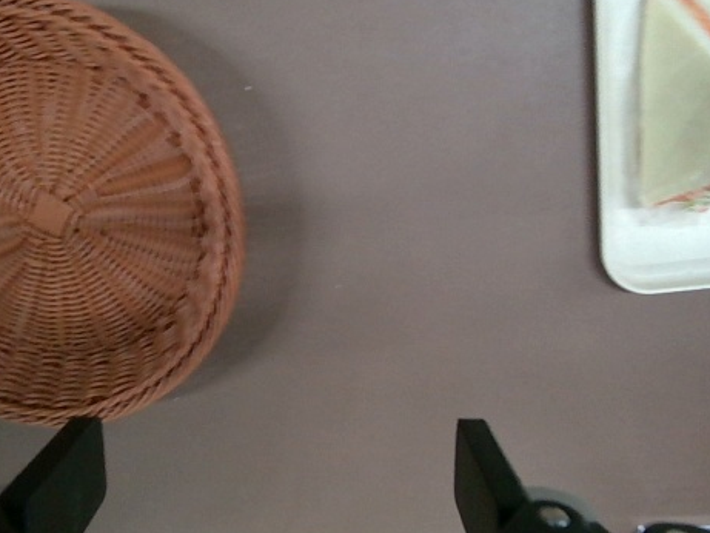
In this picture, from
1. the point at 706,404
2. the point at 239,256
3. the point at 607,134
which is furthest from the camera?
the point at 706,404

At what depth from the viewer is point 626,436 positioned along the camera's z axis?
47.1 cm

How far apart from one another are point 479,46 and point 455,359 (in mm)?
226

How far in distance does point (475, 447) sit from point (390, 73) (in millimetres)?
320

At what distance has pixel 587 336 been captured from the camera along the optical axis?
17.72 inches

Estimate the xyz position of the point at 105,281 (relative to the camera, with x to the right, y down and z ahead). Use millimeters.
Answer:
(-186, 11, 438)

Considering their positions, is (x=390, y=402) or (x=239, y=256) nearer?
(x=239, y=256)

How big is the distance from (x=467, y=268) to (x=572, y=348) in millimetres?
100

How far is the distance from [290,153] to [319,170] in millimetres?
24

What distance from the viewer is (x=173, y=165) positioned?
411 millimetres

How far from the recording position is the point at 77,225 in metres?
0.428

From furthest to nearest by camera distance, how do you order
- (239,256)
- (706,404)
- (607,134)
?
1. (706,404)
2. (607,134)
3. (239,256)

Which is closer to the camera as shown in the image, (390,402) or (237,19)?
(237,19)

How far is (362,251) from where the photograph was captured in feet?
1.434

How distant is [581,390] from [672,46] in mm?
248

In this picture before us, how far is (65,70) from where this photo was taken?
0.394 m

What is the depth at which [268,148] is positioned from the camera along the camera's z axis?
0.418 meters

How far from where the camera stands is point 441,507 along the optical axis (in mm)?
492

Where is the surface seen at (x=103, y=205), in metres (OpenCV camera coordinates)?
(-0.182, -0.044, 0.423)

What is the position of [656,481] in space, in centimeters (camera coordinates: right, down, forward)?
(23.3, 16.6, 48.0)

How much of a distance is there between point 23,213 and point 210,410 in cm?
20.6

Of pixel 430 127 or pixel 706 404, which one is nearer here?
pixel 430 127

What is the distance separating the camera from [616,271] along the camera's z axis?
430 mm
